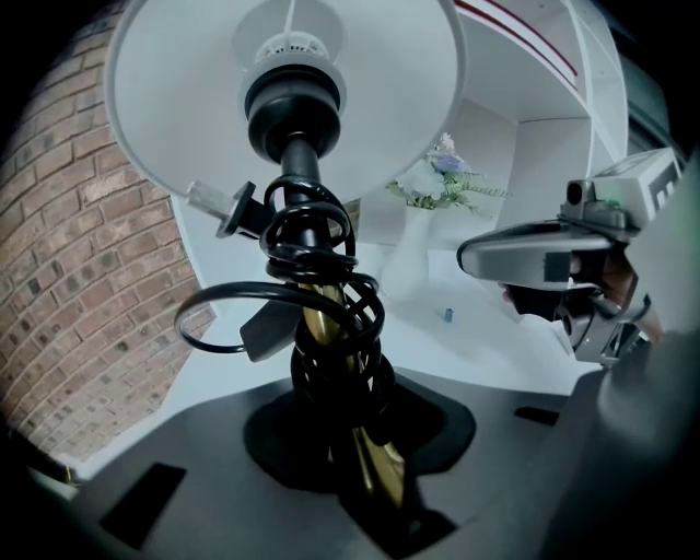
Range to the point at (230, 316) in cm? 28.8cm
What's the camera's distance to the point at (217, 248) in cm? 25.9cm
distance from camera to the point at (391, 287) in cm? 35.0cm
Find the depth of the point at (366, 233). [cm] 92.9cm
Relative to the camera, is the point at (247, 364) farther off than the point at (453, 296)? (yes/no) no
